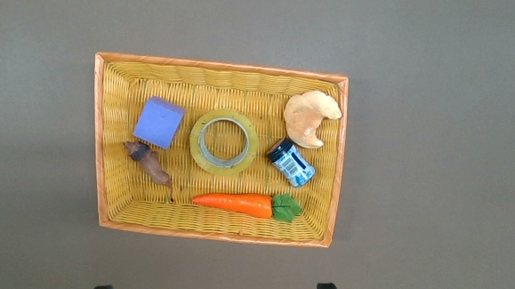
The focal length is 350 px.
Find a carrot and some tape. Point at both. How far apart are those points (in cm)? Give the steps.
Carrot: pixel (253, 204), depth ≈ 60.5 cm
Tape: pixel (216, 166), depth ≈ 57.6 cm
Gap in the image plane ≈ 9.3 cm
Depth gap = 60.5 − 57.6 = 2.9 cm
Total distance = √(gap in the image plane² + depth gap²) = √(9.3² + 2.9²) = 9.7 cm
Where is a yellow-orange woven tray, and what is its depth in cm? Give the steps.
Location: (133, 204)
Edge pixels: (96, 140), (343, 162)
Size in pixels = √((343 − 96)² + (162 − 140)²) = 248 px
Real size ≈ 39.8 cm
Distance = focal length × real size / size in pixels = 350 × 39.8 / 248 = 56.2 cm
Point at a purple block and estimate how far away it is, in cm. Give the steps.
Location: (161, 117)
Edge pixels: (150, 142), (167, 102)
Size in pixels = √((167 − 150)² + (142 − 102)²) = 43 px
Real size ≈ 7.1 cm
Distance = focal length × real size / size in pixels = 350 × 7.1 / 43 = 57.8 cm
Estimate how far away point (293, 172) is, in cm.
58.0
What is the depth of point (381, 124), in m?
0.608
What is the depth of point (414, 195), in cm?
63.1
